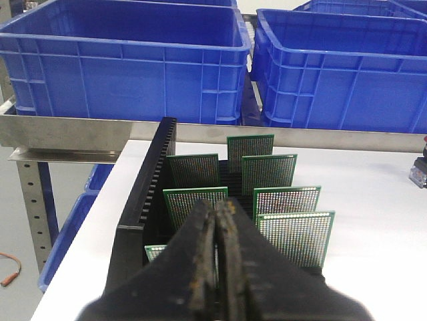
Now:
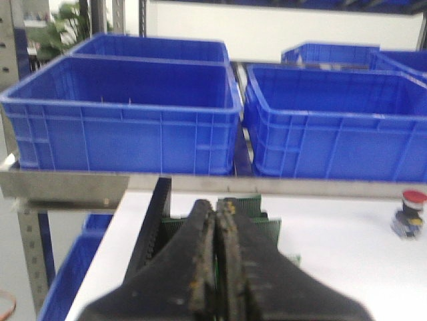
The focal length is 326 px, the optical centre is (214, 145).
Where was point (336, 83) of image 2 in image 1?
[352, 30]
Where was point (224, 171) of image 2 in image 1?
[232, 119]
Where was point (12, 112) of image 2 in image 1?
[5, 49]
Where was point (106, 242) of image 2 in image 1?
[108, 185]
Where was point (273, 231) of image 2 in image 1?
[286, 170]
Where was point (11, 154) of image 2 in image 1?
[7, 101]
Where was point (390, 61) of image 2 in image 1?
[409, 9]
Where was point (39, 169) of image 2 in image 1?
[36, 113]
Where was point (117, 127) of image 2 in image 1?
[117, 67]
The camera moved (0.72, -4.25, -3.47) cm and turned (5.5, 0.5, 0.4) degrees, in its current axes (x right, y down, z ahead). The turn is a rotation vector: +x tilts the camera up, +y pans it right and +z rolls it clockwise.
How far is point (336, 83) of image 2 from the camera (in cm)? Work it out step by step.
In image 1: (352, 30)
Lens distortion: small
Corrected for the turn = (352, 30) rotated by (-5.5, -0.5, -0.4) degrees = (344, 64)
Parallax in y = 64 - 83 = -19 px
Pixels from centre = 64 - 145 = -81 px
Depth = (focal length * move down - pixels from centre * move ahead) / parallax = (326 * (-4.25) - (-81) * (-3.47)) / (-19) = (-1385.5 - 281.07) / (-19) = -1666.57 / (-19) = 87.7 cm
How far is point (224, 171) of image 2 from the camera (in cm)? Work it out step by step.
In image 1: (232, 119)
Lens distortion: small
Corrected for the turn = (232, 119) rotated by (-5.5, -0.5, -0.4) degrees = (229, 150)
Parallax in y = 150 - 171 = -21 px
Pixels from centre = 150 - 145 = 5 px
Depth = (focal length * move down - pixels from centre * move ahead) / parallax = (326 * (-4.25) - 5 * (-3.47)) / (-21) = (-1385.5 - (-17.35)) / (-21) = -1368.15 / (-21) = 65.2 cm
